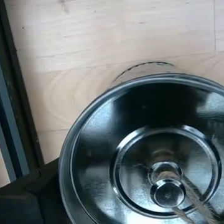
Distance from the claw tips to the shiny silver candle stick holder located at (170, 149) is estimated at 0.04 m.
